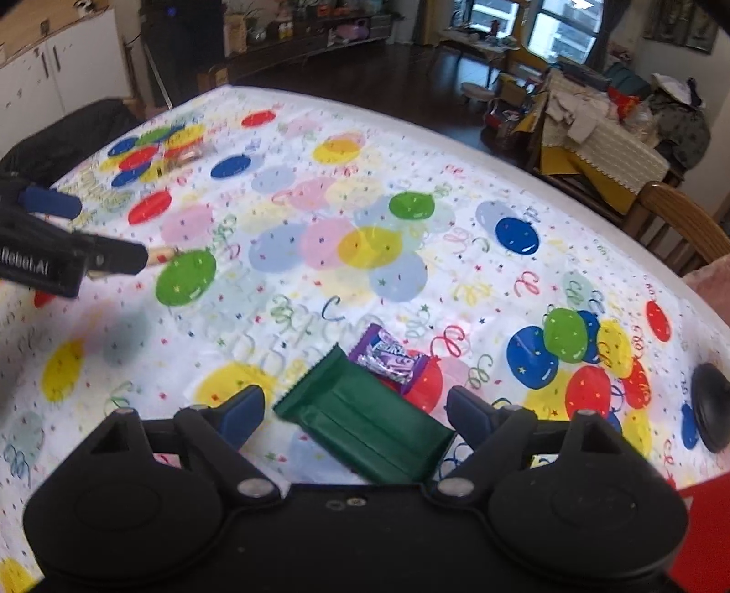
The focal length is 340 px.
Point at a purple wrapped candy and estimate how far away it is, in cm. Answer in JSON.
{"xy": [392, 358], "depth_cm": 19.0}
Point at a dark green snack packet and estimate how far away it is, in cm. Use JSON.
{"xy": [365, 421], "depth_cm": 16.8}
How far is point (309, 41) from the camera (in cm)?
221.4
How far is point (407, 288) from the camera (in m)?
0.230
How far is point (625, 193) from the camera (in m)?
1.247
